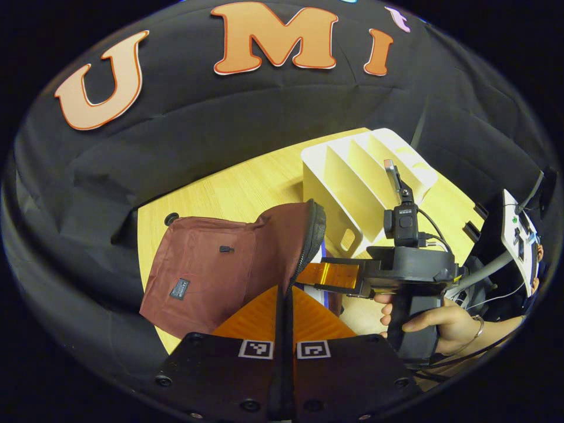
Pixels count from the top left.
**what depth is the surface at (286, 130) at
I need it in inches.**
Close to 23.3 inches.

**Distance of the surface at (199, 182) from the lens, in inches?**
I'd estimate 24.7 inches.

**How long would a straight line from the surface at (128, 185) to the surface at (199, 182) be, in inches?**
About 10.3 inches, straight-line.

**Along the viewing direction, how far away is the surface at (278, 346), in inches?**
It's roughly 2.6 inches from the lens.

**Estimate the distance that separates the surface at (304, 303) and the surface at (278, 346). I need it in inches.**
Roughly 1.9 inches.

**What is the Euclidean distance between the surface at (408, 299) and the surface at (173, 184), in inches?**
Roughly 27.1 inches.

